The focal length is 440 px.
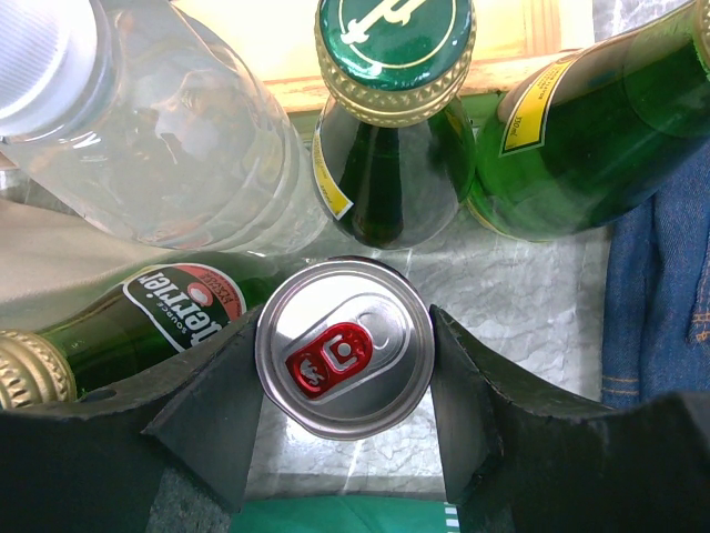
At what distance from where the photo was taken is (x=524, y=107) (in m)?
0.147

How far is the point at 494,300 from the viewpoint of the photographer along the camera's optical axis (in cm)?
25.3

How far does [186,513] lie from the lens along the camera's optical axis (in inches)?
3.19

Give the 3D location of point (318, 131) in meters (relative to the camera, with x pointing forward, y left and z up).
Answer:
(0.134, 0.014, 0.041)

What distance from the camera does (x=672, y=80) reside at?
0.307ft

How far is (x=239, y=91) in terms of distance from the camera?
0.104 meters

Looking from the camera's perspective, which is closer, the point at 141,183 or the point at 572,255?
the point at 141,183

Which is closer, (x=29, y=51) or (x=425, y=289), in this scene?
(x=29, y=51)

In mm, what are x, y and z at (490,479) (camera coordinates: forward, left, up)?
(73, -21, -36)

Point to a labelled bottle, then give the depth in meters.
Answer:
[134,322], 0.118 meters

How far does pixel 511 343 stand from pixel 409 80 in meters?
0.213

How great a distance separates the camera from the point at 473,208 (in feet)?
0.725

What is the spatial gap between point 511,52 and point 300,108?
13.0 centimetres

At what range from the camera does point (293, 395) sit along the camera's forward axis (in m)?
0.125

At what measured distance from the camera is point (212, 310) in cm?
14.3

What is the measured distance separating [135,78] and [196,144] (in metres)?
0.019

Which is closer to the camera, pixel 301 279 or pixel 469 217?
pixel 301 279

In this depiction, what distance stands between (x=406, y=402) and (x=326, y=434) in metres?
0.024
